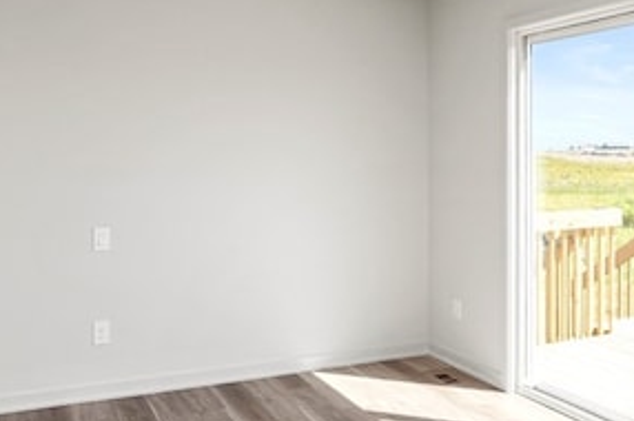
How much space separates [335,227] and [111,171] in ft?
4.70

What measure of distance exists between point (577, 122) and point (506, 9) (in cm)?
78

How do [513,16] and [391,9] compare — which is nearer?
[513,16]

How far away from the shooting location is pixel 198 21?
4.18 m

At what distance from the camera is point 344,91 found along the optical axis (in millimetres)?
4591

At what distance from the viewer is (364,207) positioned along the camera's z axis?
4.70m

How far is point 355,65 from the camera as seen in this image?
4.61 m

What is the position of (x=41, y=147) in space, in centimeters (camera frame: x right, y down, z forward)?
(-148, -35, 390)

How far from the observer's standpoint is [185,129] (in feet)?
13.8

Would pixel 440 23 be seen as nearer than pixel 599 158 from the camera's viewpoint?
No

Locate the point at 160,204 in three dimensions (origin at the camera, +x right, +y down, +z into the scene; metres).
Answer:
(-0.90, -0.04, 4.17)

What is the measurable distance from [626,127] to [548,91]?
1.92 feet

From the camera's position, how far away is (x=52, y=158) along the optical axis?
392 cm

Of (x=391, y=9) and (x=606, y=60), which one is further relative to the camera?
(x=391, y=9)

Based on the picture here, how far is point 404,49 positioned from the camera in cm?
472

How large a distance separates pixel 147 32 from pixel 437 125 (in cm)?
194

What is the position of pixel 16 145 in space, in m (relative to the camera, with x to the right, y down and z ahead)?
(-1.59, -0.36, 3.85)

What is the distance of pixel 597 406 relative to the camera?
3670mm

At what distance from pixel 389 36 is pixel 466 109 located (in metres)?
0.74

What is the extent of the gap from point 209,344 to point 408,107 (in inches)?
77.9

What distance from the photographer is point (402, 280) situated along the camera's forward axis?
15.9ft
